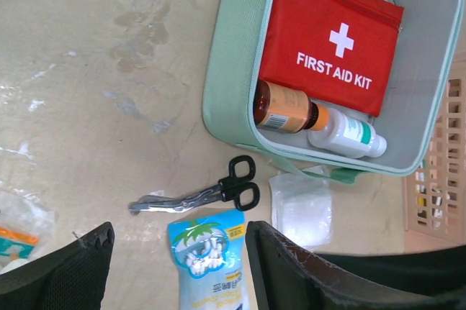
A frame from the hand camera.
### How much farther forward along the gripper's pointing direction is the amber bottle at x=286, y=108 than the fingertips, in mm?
Counting only the direction the gripper points, the amber bottle at x=286, y=108 is ahead of the jaw tips by 161 millimeters.

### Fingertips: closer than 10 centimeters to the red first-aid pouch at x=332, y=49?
nope

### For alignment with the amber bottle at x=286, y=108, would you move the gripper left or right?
For alignment with the amber bottle at x=286, y=108, the direction of travel is right.

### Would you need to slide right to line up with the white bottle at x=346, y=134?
yep

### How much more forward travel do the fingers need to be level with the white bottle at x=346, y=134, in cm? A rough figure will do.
Moving straight along its axis, the tool tip reaches the level of the white bottle at x=346, y=134 after 17 centimeters.

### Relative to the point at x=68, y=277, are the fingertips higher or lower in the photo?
The fingertips are higher in the photo.

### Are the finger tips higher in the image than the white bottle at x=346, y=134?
Nope.

